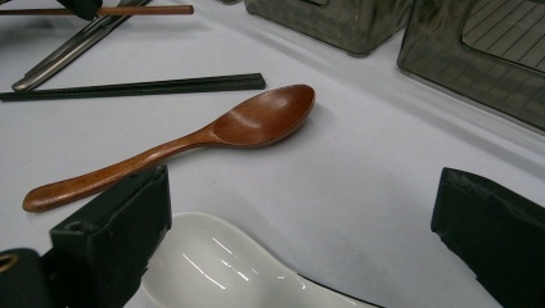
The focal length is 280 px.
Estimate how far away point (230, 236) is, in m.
0.13
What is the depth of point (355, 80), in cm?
20.0
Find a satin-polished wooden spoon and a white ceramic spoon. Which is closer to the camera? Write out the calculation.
Satin-polished wooden spoon: at (265, 118), depth ≈ 16.8 cm
White ceramic spoon: at (212, 270), depth ≈ 11.8 cm
Comparison: 11.8 < 16.8
Answer: white ceramic spoon
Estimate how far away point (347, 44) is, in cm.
21.5
